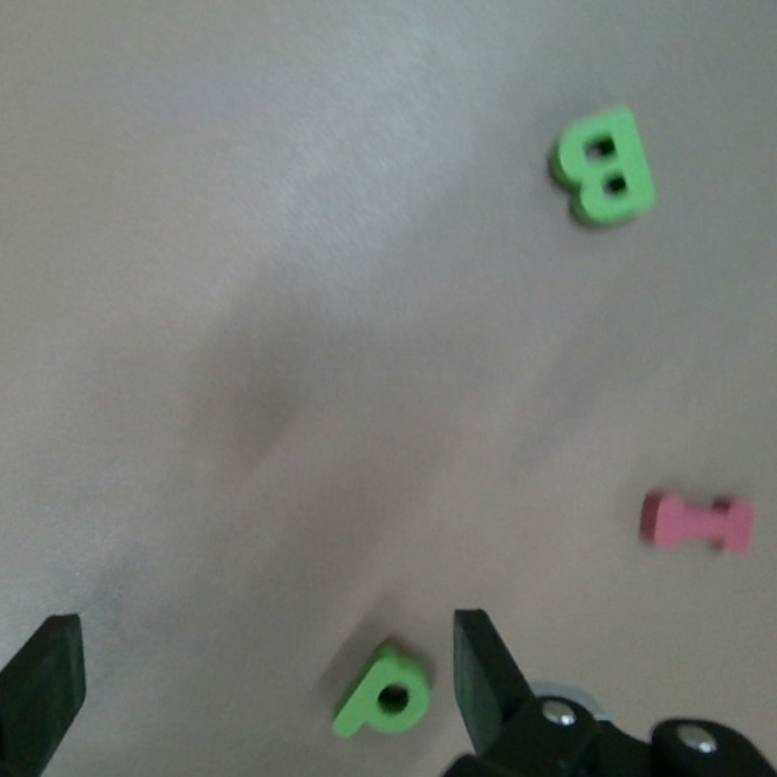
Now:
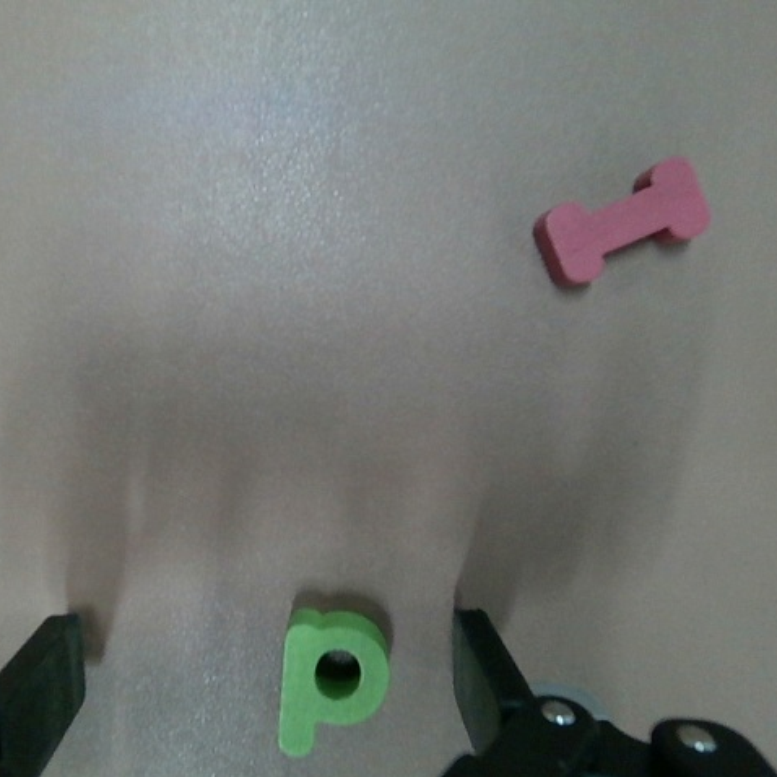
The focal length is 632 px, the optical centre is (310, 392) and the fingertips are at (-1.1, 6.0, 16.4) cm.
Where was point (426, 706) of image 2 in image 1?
[448, 725]
